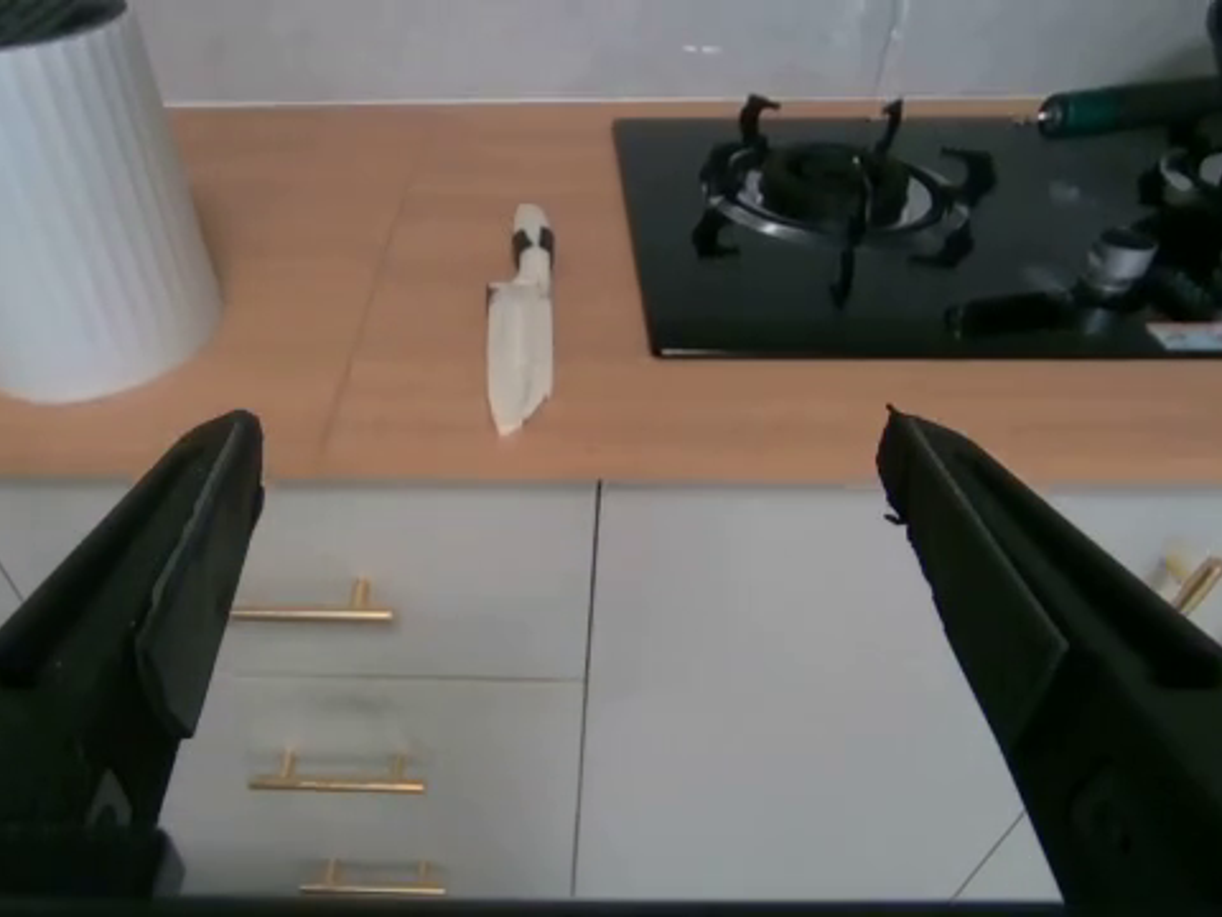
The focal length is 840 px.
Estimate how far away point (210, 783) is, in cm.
73.0
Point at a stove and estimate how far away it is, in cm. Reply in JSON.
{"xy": [894, 238], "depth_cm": 60.5}
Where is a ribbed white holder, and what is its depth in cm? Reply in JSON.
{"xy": [19, 131], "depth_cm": 39.9}
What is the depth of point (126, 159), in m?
0.449
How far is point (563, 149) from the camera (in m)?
0.780
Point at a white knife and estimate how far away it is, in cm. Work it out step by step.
Position in the image: (523, 296)
Endpoints: (489, 319), (550, 320)
Size in pixels = √((550 - 489)² + (320 - 319)²) = 61 px
Real size ≈ 3.8 cm
Depth = focal length × real size / size in pixels = 840 × 3.8 / 61 = 52.3 cm
